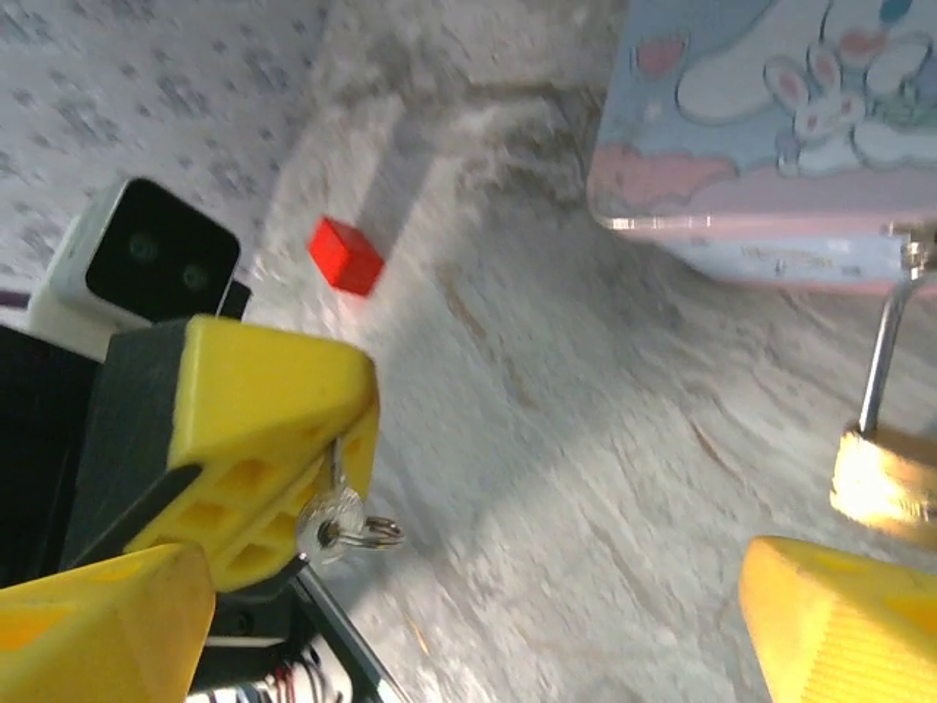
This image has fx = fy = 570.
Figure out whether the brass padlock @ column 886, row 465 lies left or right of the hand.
It's right for the brass padlock @ column 886, row 465.
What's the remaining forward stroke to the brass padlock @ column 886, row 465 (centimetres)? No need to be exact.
5 centimetres along the approach axis.
